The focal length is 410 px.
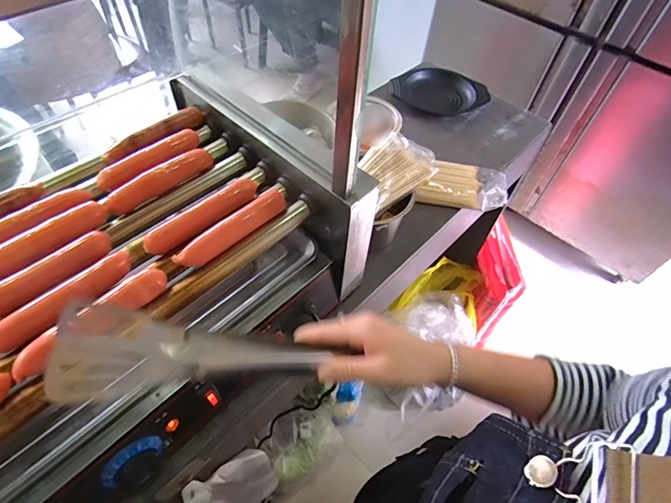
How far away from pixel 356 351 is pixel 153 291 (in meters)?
0.188

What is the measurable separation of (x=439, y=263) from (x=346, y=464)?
0.645m

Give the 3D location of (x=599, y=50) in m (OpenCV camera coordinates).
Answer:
(0.778, -0.594, 1.194)

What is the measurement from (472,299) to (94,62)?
64.41 inches

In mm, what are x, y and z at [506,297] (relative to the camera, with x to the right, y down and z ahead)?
(472, 128, 1121)

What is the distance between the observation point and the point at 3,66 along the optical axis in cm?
137.1

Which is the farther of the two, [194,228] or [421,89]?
[421,89]

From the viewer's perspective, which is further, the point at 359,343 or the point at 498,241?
the point at 498,241

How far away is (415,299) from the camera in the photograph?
124.8 centimetres

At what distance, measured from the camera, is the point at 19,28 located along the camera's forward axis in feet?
4.447

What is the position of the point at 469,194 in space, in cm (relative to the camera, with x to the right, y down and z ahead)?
(23.4, -10.0, 70.5)

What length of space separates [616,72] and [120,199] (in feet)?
4.471

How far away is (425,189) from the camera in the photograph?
70.0 centimetres

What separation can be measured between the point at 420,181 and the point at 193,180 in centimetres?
31.9

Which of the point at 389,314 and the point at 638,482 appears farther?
the point at 389,314

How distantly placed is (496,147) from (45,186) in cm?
76.0

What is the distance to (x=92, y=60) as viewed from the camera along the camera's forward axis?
5.085 feet

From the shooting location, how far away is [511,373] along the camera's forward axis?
391 millimetres

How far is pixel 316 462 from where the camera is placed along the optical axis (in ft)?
3.601

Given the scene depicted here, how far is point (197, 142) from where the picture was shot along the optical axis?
48.7 cm

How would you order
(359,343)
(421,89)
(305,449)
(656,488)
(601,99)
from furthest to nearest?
(601,99), (305,449), (421,89), (359,343), (656,488)

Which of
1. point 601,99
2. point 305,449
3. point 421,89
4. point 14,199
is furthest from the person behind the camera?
point 601,99

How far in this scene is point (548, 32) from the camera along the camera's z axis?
124.1 centimetres
